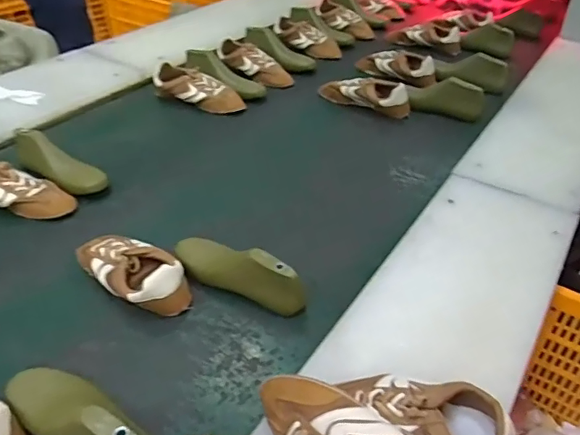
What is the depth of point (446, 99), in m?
1.18
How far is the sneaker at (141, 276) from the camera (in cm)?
74.6
